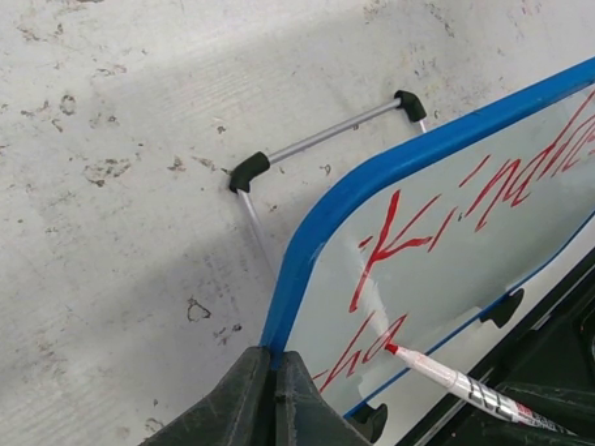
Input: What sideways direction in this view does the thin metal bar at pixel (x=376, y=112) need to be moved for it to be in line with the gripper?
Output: left
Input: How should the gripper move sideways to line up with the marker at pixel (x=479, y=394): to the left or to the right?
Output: right
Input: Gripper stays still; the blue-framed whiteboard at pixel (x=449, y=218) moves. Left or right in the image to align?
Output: left
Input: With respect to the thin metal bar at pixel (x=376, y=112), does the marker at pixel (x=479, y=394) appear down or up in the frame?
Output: down
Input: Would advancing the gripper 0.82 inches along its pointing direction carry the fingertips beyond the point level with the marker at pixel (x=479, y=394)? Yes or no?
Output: no
